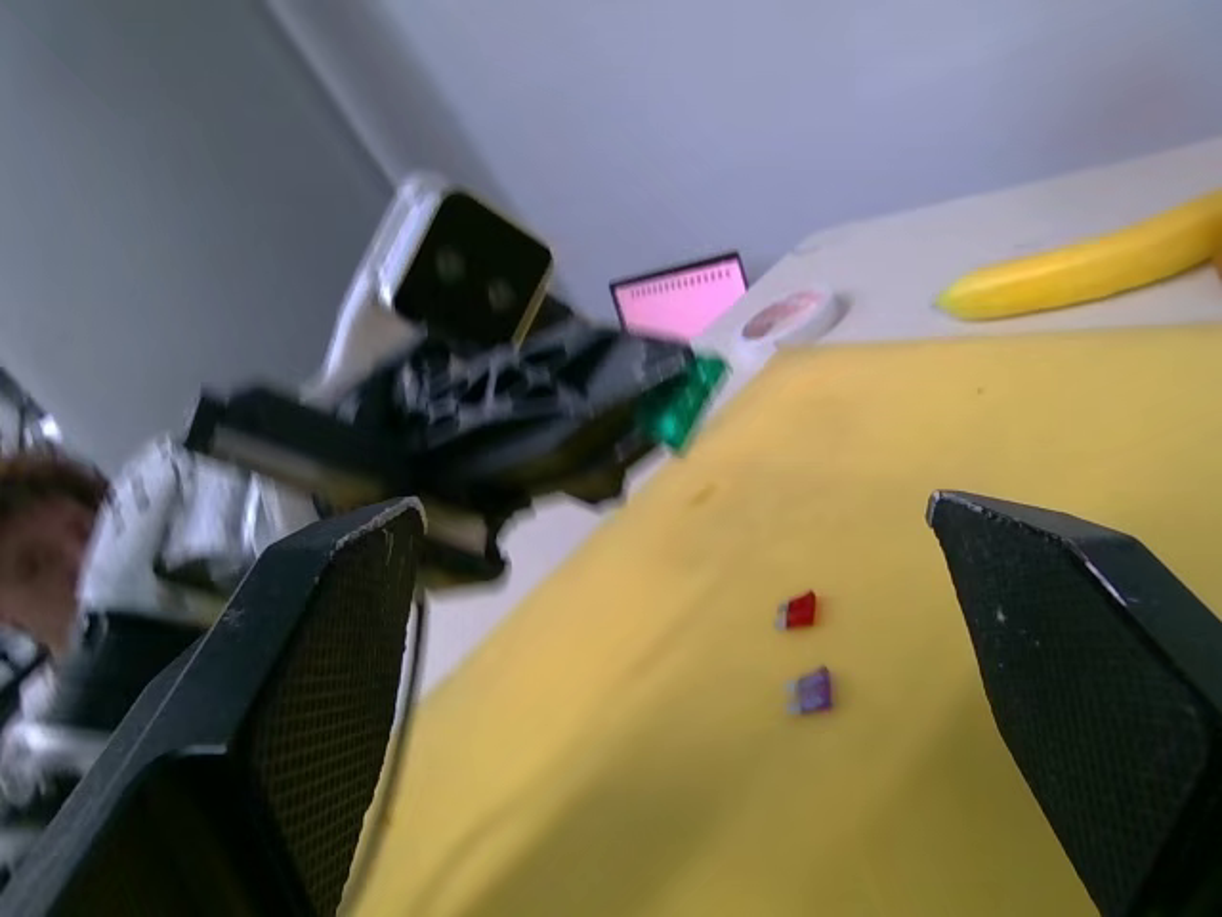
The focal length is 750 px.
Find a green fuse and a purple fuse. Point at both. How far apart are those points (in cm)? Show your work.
Green fuse: pixel (673, 411), depth ≈ 14.0 cm
Purple fuse: pixel (812, 688), depth ≈ 30.0 cm
Gap in the image plane ≈ 12.4 cm
Depth gap = 30.0 - 14.0 = 16.0 cm
Total distance = √(gap in the image plane² + depth gap²) = √(12.4² + 16.0²) = 20.2 cm
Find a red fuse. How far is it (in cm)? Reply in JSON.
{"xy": [795, 616], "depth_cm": 34.1}
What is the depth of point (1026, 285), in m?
0.497
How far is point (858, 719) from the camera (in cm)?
27.6
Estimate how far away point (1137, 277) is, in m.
0.463
